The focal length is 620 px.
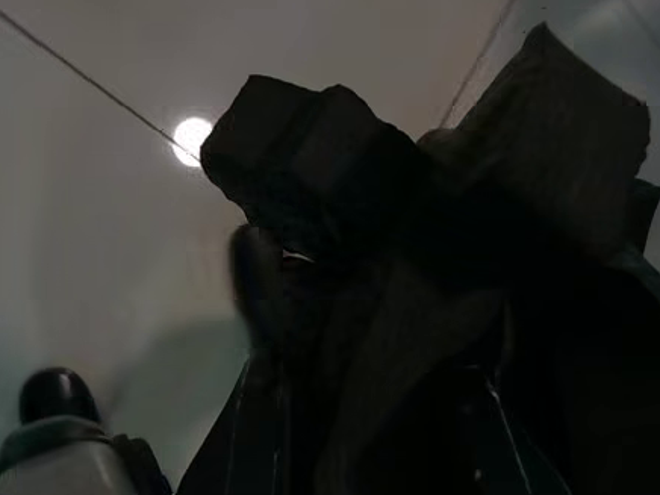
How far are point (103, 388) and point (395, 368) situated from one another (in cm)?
56.6

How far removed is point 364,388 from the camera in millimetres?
84

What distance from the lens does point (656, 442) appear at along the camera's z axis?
91 mm

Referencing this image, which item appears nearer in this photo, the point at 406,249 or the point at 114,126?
the point at 406,249

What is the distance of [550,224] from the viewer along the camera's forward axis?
0.08 m

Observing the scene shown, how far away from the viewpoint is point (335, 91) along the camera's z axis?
0.294 feet

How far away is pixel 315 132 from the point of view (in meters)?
0.09

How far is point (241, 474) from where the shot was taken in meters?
0.08

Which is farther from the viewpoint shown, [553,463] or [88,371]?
[88,371]

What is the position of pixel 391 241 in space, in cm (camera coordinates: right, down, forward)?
(0.8, -0.1, 8.8)

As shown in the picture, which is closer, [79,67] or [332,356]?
[332,356]

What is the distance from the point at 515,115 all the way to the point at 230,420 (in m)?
0.05

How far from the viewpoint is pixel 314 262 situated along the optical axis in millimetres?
96

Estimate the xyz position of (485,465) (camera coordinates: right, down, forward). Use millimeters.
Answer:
(20, 28, 81)

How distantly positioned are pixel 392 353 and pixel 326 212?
2.1cm

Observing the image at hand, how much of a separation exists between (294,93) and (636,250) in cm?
5.6

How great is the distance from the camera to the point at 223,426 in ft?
0.28

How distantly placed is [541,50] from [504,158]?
1.5cm

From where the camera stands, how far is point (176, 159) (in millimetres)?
626

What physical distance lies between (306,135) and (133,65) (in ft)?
1.95

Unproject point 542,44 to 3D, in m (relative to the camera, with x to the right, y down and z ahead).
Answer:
(0.026, -0.025, 0.080)
